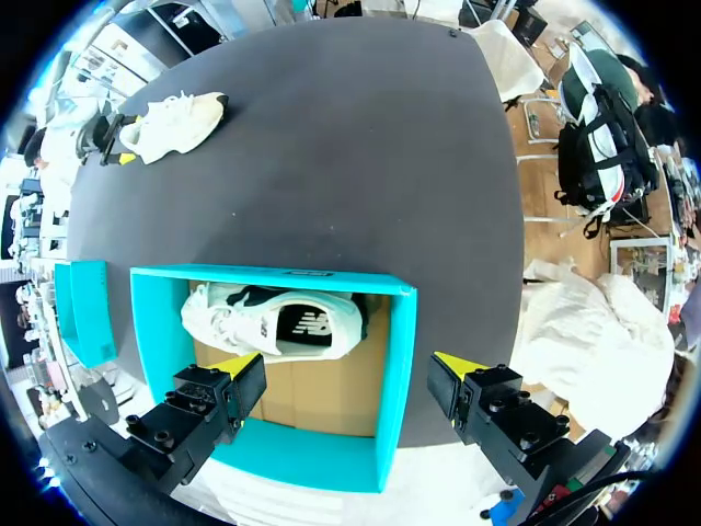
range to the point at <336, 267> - 0.339m
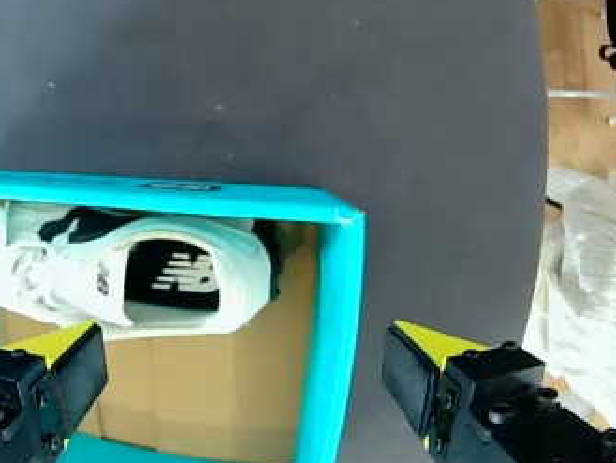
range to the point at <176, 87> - 0.313m
